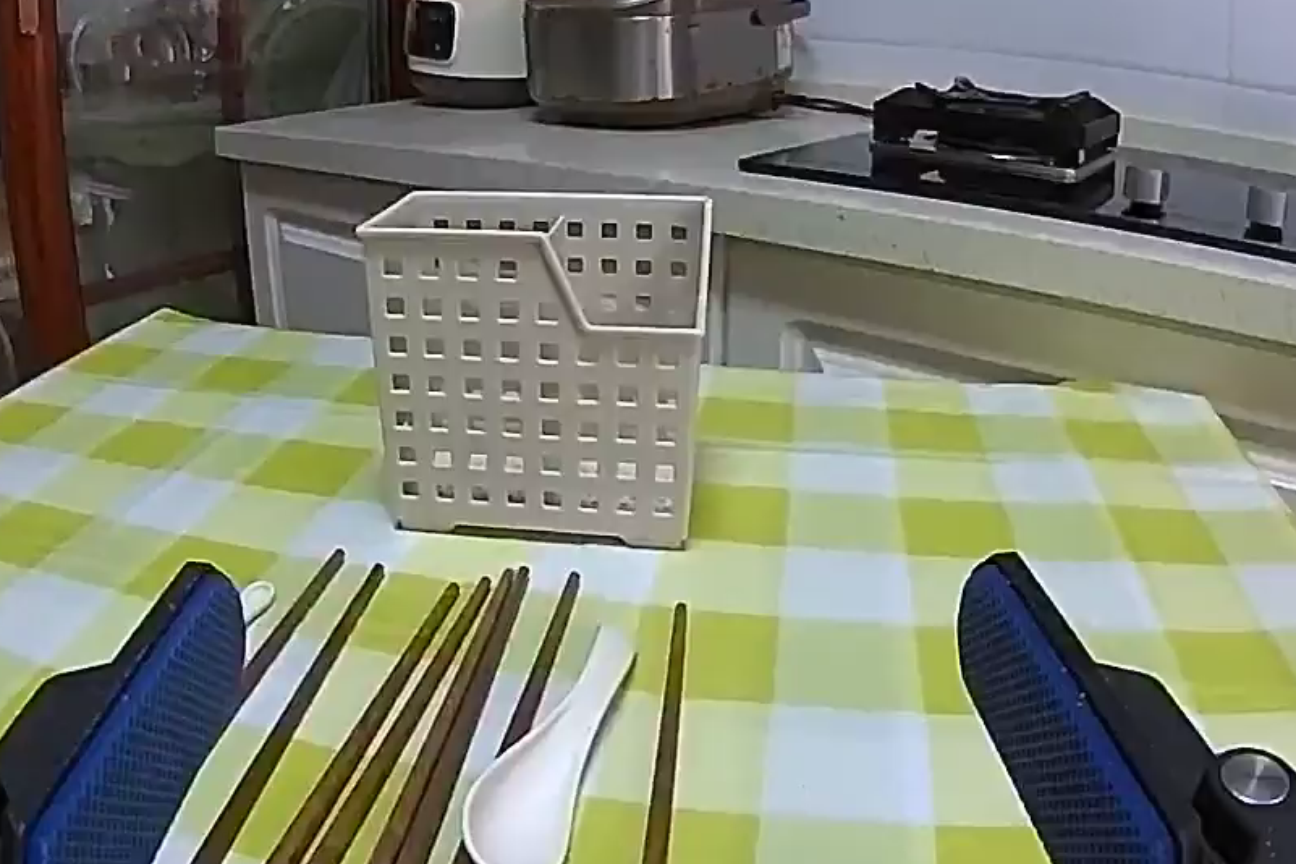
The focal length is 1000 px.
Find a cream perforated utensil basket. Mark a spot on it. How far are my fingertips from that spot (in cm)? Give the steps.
Where the fingertips would meet: pixel (613, 586), depth: about 12.9 cm
Cream perforated utensil basket: pixel (537, 332), depth: about 41.8 cm
Ahead = object depth - fingertip depth = 41.8 - 12.9 = 28.9 cm
Right of the fingertips: about -2.9 cm
Down from the fingertips: about -2.8 cm
Straight-line distance = sqrt(ahead^2 + right^2 + down^2) = sqrt(28.9^2 + (-2.9)^2 + (-2.8)^2) = 29.2 cm
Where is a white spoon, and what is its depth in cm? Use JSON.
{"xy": [520, 814], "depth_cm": 27.3}
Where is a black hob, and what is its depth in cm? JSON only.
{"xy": [1149, 194], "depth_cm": 67.6}
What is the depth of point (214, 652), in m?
0.106
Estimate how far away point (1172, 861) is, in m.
0.065
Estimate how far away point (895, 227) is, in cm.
69.7
